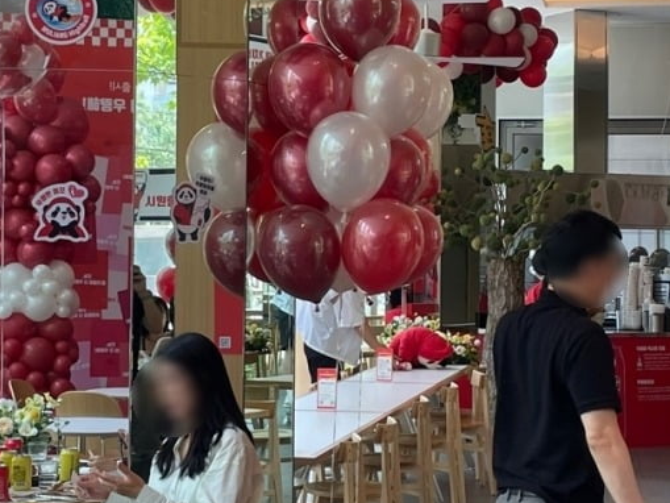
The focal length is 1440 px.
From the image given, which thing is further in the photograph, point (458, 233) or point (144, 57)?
point (458, 233)

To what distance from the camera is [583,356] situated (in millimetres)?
3768

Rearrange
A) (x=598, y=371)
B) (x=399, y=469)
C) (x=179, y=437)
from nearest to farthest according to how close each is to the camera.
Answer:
1. (x=598, y=371)
2. (x=179, y=437)
3. (x=399, y=469)

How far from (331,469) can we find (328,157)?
2.44 metres

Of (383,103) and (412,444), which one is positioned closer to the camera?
(383,103)

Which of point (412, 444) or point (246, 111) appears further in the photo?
point (412, 444)

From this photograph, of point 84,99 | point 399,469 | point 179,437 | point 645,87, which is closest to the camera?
point 179,437

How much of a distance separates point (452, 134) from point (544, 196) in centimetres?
310

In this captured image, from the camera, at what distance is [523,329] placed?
12.9 ft

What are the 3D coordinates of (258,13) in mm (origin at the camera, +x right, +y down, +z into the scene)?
(-282, -879, 5296)

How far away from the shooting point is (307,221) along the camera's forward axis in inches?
188

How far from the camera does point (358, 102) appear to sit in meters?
4.79

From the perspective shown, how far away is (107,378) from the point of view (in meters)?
5.84

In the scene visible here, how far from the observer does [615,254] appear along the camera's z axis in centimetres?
389

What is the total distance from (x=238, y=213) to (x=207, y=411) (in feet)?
2.68

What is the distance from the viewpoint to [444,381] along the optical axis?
9.05 meters

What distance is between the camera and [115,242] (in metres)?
5.57

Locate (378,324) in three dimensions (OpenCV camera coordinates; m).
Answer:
(0.37, 0.61, 12.15)

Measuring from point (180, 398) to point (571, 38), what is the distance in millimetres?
13470

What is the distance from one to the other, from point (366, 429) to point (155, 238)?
72.1 inches

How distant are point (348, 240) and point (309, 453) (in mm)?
1490

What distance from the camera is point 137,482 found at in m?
4.49

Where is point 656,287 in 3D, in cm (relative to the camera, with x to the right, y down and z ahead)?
(284, 32, 1264)
